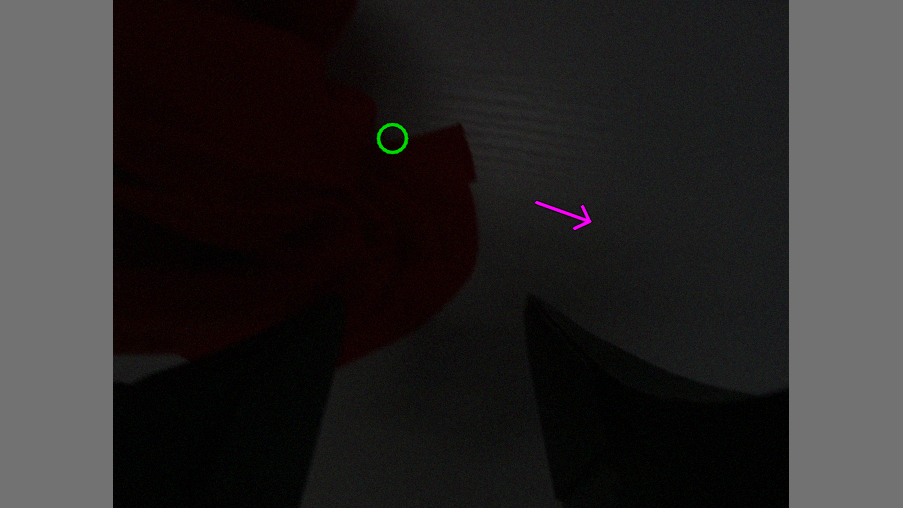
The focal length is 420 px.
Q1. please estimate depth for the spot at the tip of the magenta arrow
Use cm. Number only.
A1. 19.2

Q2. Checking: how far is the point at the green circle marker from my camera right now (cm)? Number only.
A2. 19.5

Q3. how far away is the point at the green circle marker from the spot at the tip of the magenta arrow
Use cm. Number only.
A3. 10.1

